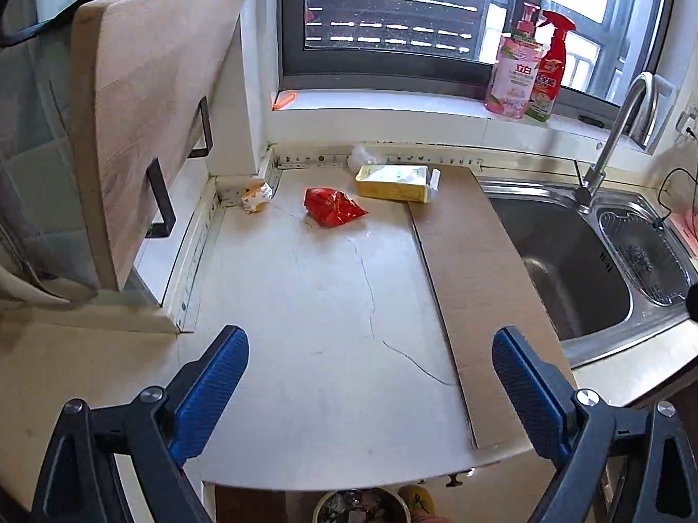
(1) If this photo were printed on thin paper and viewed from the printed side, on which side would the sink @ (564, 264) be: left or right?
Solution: right
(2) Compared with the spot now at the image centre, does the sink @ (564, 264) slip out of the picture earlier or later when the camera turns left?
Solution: earlier
